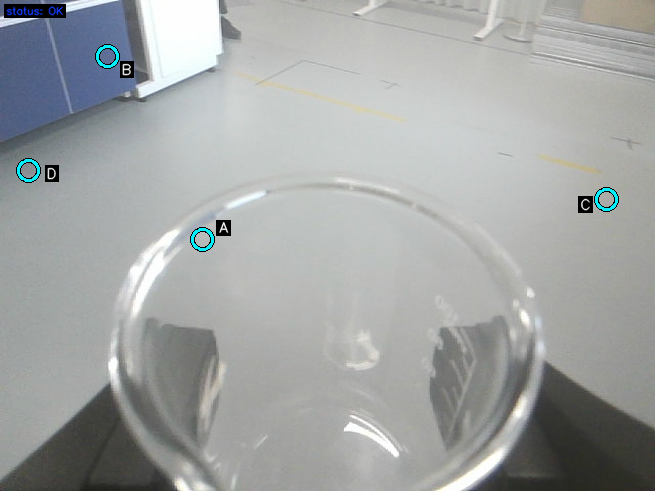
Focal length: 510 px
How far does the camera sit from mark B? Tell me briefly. Depth: 2.39 metres.
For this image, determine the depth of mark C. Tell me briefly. Approximately 2.17 metres.
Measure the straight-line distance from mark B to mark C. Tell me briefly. Around 2.33 metres, point to point.
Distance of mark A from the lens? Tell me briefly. Depth: 0.20 metres.
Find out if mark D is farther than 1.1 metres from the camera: yes
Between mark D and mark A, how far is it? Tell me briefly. Roughly 2.24 metres.
